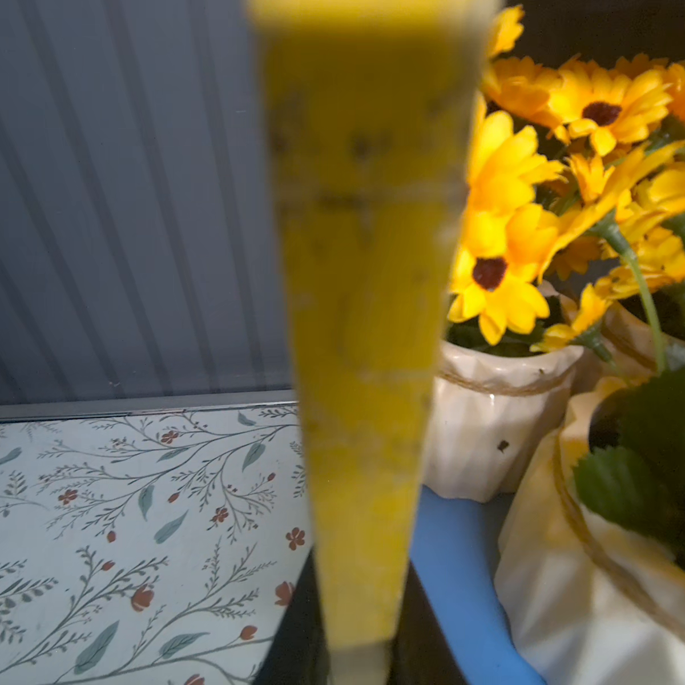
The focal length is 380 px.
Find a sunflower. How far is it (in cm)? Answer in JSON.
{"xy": [604, 105], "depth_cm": 13.1}
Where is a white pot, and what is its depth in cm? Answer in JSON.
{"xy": [585, 636], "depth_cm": 12.3}
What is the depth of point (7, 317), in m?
0.389
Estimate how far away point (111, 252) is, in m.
0.360
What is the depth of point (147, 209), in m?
0.341
